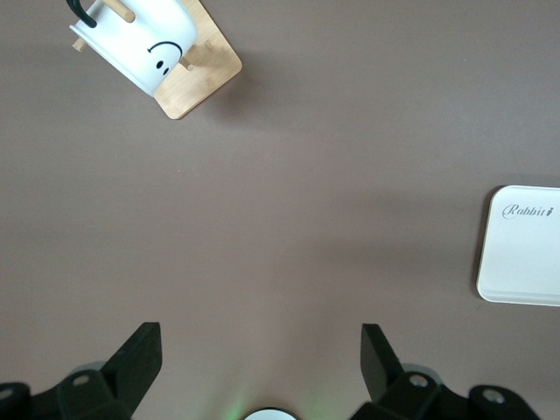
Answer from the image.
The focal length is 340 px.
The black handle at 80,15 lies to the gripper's left.
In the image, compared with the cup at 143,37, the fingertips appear lower.
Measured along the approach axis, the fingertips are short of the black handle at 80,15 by 15 centimeters.
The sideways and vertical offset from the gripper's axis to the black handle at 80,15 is 17 centimeters to the left and 22 centimeters up.
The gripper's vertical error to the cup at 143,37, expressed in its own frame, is 21 centimeters up.
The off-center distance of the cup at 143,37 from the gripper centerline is 12 centimeters to the left.
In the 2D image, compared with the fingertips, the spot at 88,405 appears lower.
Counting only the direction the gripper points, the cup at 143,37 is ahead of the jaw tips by 17 centimeters.
